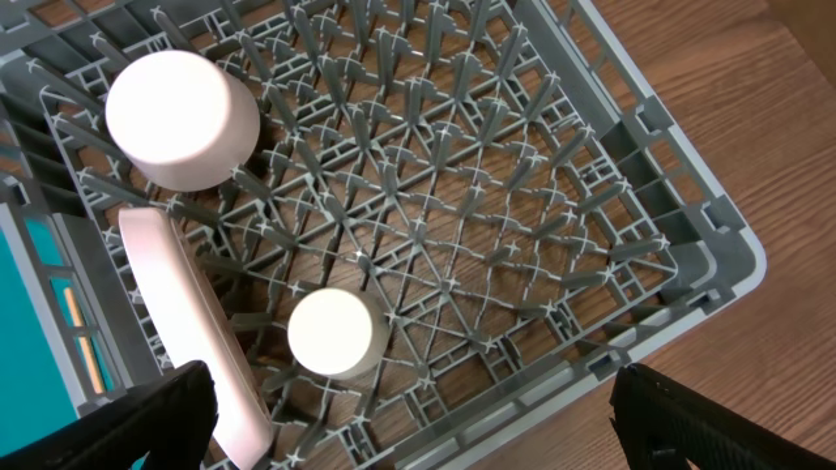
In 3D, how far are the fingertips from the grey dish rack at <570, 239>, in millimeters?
332 mm

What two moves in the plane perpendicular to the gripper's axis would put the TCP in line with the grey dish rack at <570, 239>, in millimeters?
142 mm right, 97 mm down

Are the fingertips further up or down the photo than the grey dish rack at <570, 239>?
down

